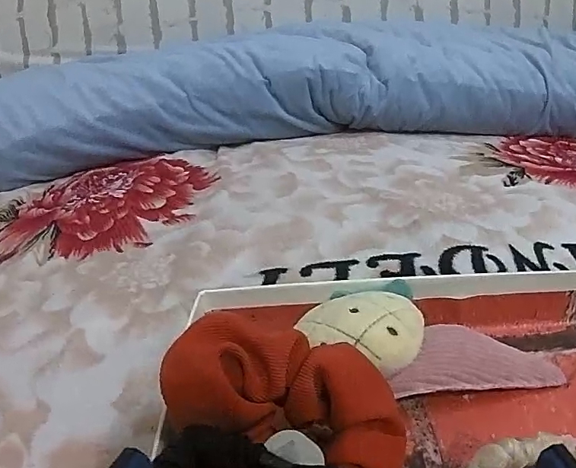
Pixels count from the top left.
For the point at [348, 99] and the point at [456, 389], how much farther from the camera is the first? Roughly is fine.
16 inches
What distance separates the point at [366, 353] from the camera? Roughly is fine.
7 inches
Depth difference? the point at [217, 196] vs. the point at [491, 223]. Roughly is fine.
4 inches
Need depth of the point at [2, 453] from the camera. Roughly is fine.
7 inches
how far away is the point at [73, 2] from the camera in this shot
Roughly is fine.
35 inches
Tell me how far it is between the point at [456, 389] and the point at [491, 223]. Roughly is fine.
8 inches
